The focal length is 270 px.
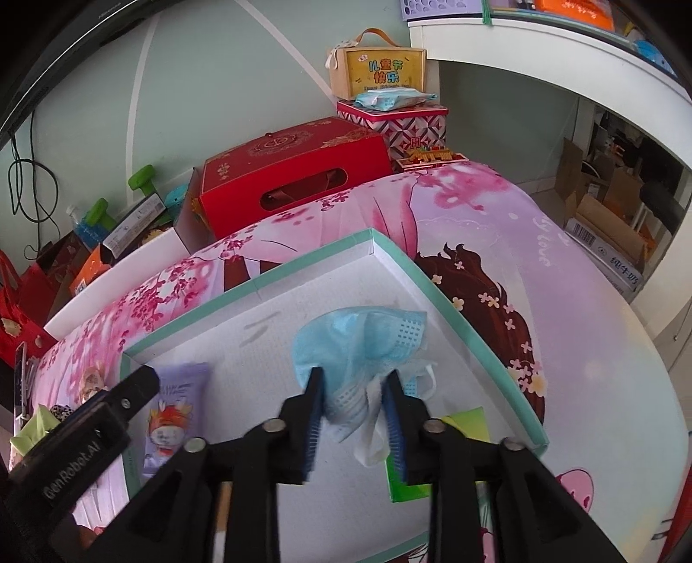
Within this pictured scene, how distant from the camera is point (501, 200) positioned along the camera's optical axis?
29.5 centimetres

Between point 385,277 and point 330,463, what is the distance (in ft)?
0.543

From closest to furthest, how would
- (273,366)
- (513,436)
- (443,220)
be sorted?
(513,436), (273,366), (443,220)

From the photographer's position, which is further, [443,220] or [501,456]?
[443,220]

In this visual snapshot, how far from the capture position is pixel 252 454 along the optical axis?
62mm

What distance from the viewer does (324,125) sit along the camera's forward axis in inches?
19.30

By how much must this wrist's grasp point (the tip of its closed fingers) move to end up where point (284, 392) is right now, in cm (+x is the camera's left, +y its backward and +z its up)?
(5.1, -6.2, -2.9)

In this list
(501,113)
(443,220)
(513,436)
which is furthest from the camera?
(501,113)

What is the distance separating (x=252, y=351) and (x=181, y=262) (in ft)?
0.708

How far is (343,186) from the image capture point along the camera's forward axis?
0.428 meters

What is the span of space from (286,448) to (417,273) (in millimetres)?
172

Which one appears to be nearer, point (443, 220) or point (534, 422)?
point (534, 422)

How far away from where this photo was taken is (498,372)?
153 millimetres

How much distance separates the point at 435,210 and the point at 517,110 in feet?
3.233

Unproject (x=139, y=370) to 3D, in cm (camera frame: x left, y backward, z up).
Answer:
(12.3, -11.6, -3.7)

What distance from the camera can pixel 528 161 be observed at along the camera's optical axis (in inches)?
36.32

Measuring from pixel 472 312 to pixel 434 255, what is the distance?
0.074 metres

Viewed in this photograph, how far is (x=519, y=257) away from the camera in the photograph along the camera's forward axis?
0.769 feet

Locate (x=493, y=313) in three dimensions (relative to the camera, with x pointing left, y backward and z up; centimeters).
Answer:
(-12.1, -20.2, -0.7)

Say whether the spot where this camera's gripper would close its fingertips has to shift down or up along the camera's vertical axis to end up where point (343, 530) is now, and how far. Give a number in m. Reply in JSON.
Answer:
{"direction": "down", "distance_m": 0.107}

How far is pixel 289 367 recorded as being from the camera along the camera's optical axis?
204 mm

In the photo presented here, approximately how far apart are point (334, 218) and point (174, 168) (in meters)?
0.496

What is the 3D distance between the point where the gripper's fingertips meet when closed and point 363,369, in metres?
0.019

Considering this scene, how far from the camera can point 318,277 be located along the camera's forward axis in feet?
0.839

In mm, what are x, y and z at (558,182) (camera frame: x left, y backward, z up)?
(-1205, -1063, 714)

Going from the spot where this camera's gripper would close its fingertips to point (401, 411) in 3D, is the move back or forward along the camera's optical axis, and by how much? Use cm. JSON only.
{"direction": "back", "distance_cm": 4.3}
